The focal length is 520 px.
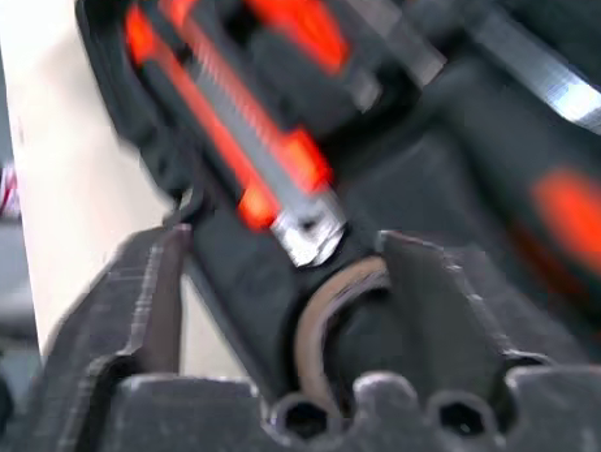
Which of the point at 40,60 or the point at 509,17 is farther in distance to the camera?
the point at 40,60

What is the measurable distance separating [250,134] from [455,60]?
65mm

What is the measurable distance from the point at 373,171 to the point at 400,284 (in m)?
0.06

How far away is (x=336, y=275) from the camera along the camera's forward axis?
13.8cm

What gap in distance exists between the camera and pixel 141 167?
19.0cm

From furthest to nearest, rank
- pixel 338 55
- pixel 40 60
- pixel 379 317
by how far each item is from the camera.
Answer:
1. pixel 40 60
2. pixel 338 55
3. pixel 379 317

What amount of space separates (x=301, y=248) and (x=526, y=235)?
0.06 m

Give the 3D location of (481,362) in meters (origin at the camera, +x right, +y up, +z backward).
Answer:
(0.021, -0.016, -0.062)

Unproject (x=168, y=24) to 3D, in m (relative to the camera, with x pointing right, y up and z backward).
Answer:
(-0.050, 0.077, -0.191)

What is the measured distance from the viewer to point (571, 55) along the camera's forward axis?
15.0 centimetres

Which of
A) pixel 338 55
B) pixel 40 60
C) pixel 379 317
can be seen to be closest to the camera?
pixel 379 317

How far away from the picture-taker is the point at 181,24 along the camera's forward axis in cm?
18.8

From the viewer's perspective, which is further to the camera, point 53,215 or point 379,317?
point 53,215

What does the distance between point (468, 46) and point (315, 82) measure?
0.05m

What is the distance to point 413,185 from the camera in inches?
5.55

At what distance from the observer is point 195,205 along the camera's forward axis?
151 mm

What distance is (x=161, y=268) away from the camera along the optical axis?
0.233ft

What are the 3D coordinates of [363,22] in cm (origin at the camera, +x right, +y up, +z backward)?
(2.0, 6.6, -17.0)

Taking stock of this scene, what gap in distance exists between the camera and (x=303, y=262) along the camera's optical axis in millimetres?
140

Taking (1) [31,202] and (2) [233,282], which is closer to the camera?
(2) [233,282]

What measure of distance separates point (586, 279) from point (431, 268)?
0.07 meters

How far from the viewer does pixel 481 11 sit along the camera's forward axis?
6.36 inches

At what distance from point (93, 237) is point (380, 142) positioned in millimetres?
108
